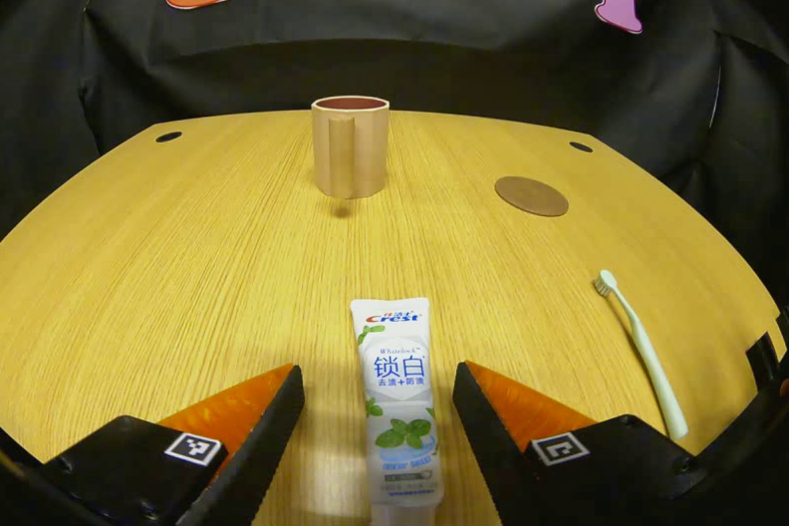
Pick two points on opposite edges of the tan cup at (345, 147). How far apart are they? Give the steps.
Actual size ≈ 7.0 cm
Edge pixels: (312, 147), (387, 147)
Size in the image = 387 - 312 = 75 px
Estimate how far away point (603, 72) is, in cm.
50.6
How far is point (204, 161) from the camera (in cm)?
37.9
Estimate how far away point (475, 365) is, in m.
0.139
